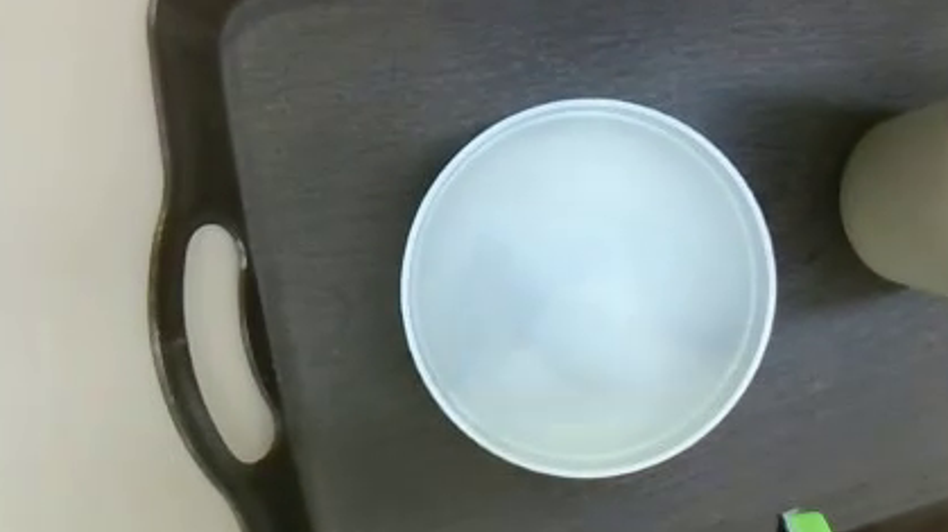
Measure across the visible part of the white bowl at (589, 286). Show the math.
Real span ≈ 12.3 cm
Opposite edges: (401, 289), (774, 289)
Span in the image = 774 - 401 = 373 px
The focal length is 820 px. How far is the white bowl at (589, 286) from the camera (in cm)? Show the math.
Distance from the camera = focal length * real span / span in the image = 820 * 12.3 / 373 = 27.0 cm
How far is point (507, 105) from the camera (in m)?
0.285
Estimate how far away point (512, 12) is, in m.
0.284
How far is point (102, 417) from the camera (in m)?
0.267
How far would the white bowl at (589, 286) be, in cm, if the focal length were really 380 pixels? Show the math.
Distance from the camera = focal length * real span / span in the image = 380 * 12.3 / 373 = 12.5 cm
